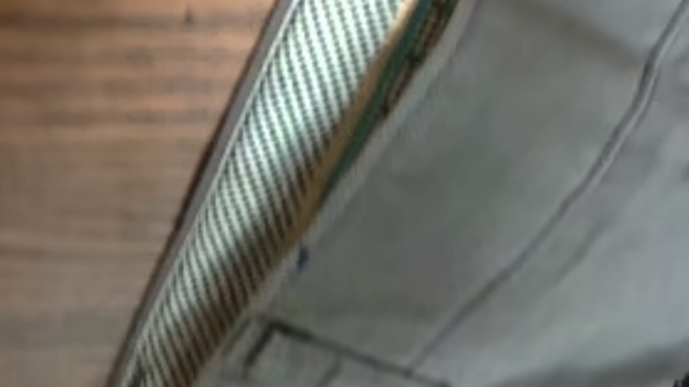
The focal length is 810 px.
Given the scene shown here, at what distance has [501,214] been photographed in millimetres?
140

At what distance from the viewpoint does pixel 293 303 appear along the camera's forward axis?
0.15 metres

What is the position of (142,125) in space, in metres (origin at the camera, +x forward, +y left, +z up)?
(0.139, 0.035, 0.012)

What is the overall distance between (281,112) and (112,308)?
0.171 ft

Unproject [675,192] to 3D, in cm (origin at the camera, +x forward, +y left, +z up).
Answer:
(14.4, -5.7, 0.1)

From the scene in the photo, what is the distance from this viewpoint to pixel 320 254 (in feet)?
0.46

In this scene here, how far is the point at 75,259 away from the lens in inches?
5.88

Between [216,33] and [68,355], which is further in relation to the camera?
[68,355]

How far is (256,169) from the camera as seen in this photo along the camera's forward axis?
0.475 feet

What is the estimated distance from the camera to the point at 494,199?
0.14 meters

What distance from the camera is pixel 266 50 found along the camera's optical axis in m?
0.14

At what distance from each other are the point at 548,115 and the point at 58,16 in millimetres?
81

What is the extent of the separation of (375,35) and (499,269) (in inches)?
1.84

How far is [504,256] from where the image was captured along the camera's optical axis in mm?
145

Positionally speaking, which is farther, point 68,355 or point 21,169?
point 68,355

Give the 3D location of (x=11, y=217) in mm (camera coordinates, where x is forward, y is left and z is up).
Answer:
(143, 60, -4)

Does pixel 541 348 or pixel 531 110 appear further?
pixel 541 348

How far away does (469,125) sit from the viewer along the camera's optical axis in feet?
0.42

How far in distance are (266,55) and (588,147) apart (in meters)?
0.06

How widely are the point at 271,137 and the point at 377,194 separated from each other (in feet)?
0.07

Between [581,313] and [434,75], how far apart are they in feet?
0.20
